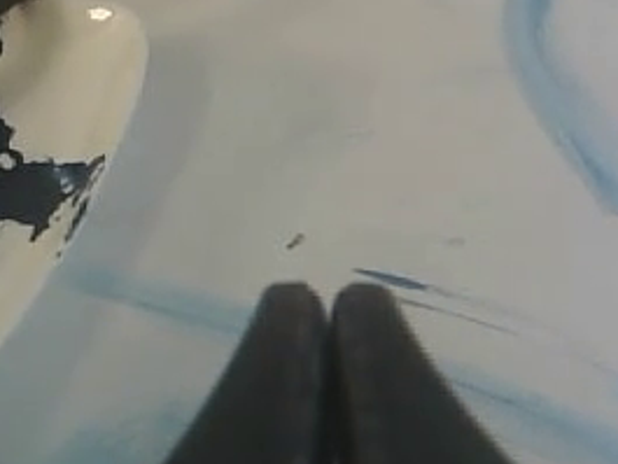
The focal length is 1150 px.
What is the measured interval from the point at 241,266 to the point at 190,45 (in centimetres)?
12.4

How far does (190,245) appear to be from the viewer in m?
0.364

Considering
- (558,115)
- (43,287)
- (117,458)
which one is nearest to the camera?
(117,458)

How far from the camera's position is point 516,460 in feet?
0.995

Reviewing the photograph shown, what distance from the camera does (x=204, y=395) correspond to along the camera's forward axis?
1.058 ft

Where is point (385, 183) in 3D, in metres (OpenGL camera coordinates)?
(0.025, 0.016, -0.381)

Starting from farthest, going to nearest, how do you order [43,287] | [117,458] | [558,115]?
[558,115] → [43,287] → [117,458]

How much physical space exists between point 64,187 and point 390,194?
0.351 ft

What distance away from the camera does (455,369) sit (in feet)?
1.066

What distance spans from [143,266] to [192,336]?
33mm

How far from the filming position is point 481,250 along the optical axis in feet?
1.169

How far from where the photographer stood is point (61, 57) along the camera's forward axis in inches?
16.77

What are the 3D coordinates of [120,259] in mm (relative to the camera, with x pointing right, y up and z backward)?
(-59, -8, -361)

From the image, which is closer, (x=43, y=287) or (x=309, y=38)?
(x=43, y=287)

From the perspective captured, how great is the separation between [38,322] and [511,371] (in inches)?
5.37

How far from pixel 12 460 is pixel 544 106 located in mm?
213

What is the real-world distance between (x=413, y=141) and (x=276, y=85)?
0.197 ft

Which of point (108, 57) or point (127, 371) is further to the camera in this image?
point (108, 57)

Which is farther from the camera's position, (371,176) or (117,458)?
(371,176)

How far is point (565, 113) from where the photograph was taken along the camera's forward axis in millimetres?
403

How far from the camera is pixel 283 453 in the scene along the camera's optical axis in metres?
0.088

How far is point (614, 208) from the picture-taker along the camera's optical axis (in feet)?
1.205

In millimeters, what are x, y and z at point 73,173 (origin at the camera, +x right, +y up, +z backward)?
(-78, 19, -383)
